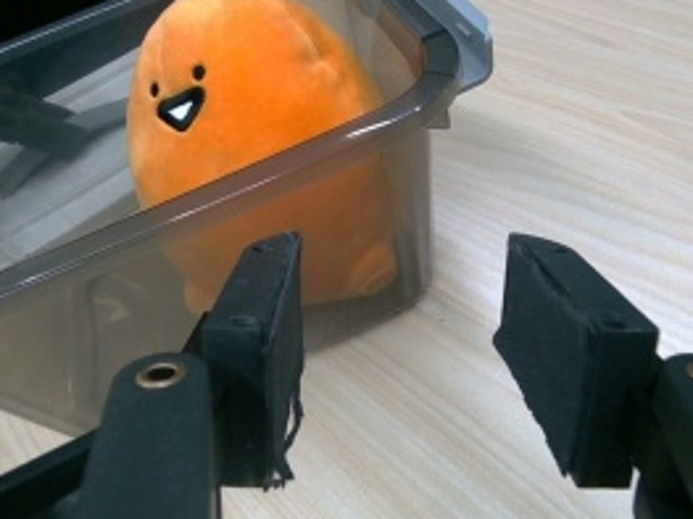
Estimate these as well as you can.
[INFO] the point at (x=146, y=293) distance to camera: 202 mm.
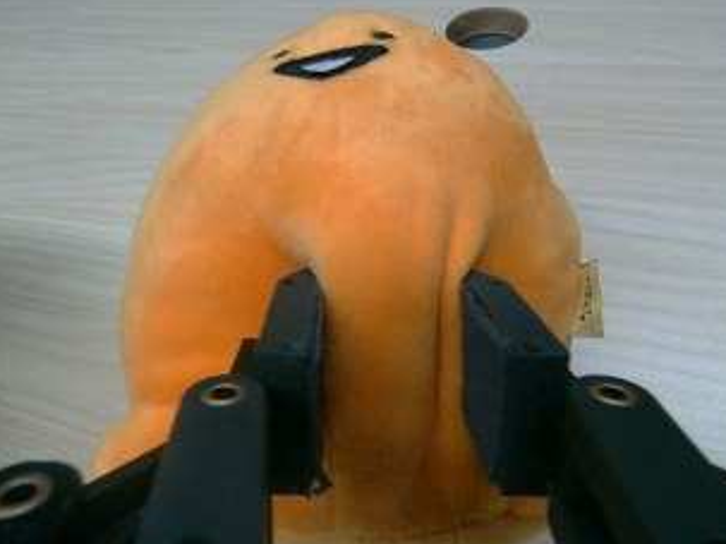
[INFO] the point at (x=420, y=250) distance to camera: 92 mm.
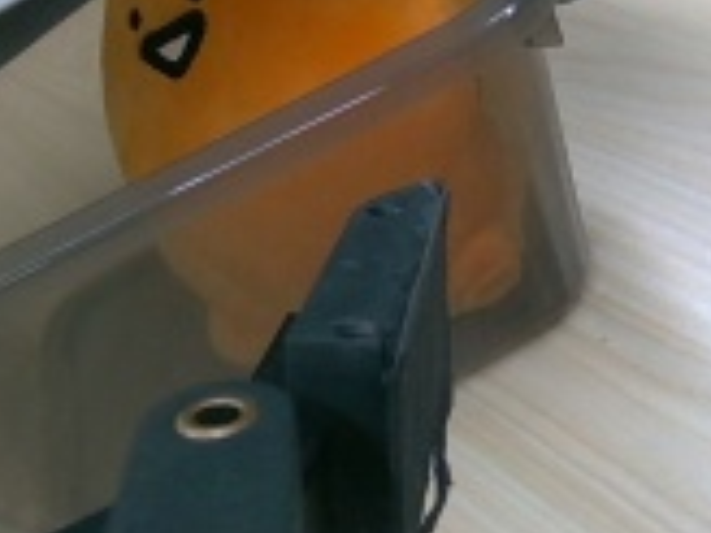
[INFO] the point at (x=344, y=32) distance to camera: 237 mm.
